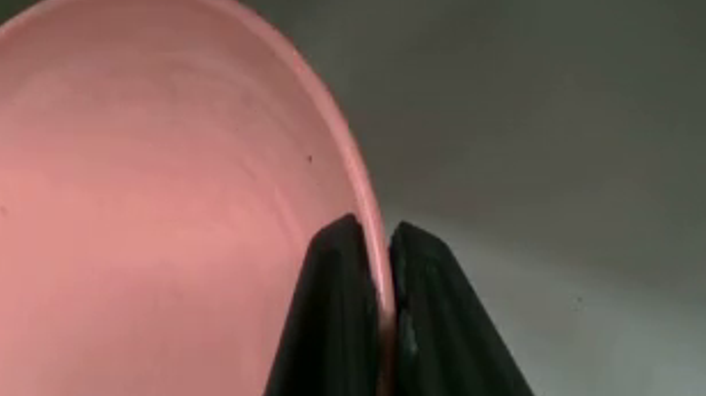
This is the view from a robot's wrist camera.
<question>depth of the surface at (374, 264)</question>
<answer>approx. 4.2 in</answer>
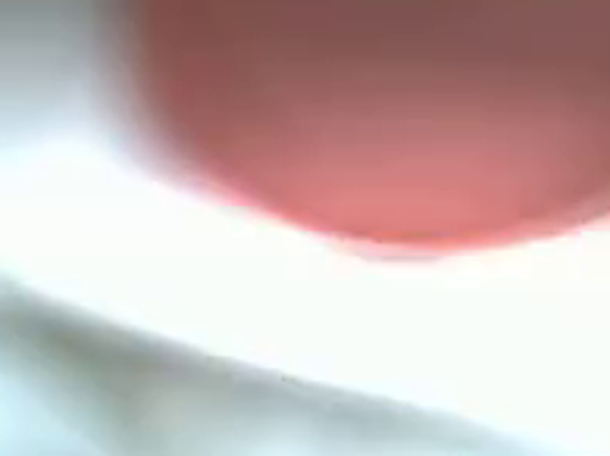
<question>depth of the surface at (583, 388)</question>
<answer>approx. 8.7 in</answer>
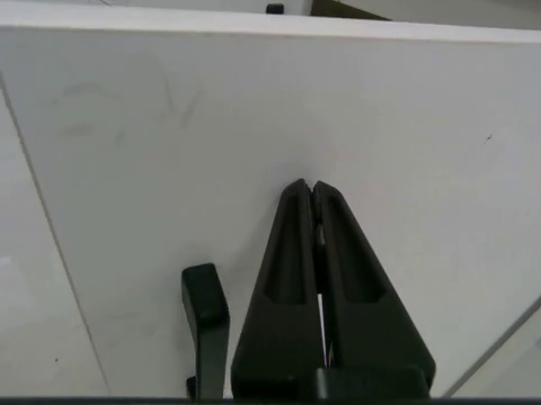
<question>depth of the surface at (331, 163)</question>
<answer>approx. 4.7 in</answer>
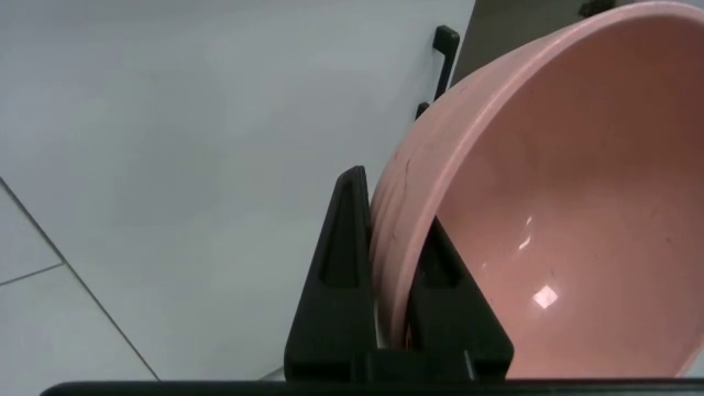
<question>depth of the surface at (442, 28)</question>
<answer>approx. 13.2 in</answer>
